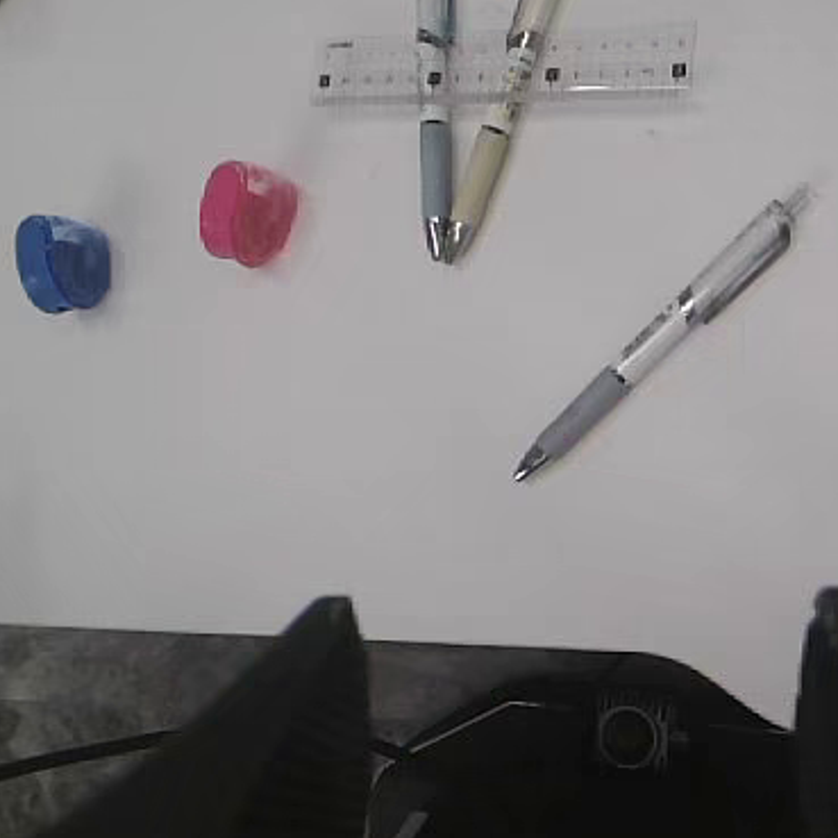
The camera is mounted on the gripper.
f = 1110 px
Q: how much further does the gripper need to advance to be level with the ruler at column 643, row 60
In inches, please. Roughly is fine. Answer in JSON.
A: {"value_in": 13}
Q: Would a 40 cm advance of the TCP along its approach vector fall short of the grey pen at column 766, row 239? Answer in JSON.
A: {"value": false}
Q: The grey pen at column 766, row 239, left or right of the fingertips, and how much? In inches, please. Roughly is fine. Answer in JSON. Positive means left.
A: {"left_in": -3}
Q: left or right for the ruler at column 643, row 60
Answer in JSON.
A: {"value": "right"}
